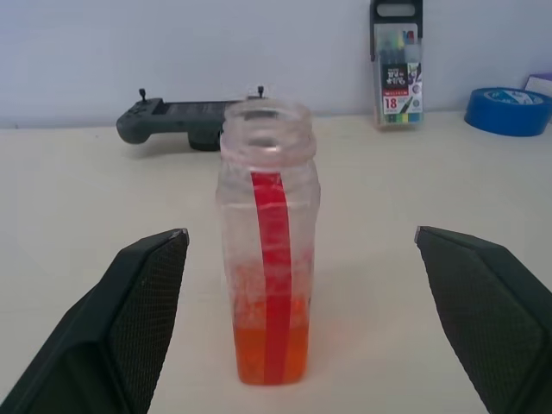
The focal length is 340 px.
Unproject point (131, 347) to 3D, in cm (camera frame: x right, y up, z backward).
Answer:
(-2.8, -2.7, -6.5)

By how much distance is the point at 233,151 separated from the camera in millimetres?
128

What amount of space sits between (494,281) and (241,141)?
9.2 cm

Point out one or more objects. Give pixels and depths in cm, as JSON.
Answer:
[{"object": "bottle", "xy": [268, 250], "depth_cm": 14.1}]

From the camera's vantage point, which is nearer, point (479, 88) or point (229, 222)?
point (229, 222)

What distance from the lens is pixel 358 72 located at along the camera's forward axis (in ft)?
1.823

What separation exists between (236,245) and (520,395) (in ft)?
0.334

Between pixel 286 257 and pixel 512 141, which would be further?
pixel 512 141

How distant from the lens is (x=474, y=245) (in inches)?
3.11

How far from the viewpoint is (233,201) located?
0.130 m

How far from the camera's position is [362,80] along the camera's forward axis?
56.2 cm

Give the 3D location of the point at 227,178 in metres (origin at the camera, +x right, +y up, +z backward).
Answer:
(-0.019, 0.012, -0.131)

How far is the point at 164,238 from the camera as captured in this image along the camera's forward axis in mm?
90

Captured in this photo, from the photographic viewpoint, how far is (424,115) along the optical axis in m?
0.586

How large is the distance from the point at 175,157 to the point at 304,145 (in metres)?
0.348

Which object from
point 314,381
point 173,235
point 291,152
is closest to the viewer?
point 173,235

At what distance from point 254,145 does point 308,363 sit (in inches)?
5.74

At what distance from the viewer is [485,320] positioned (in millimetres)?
71
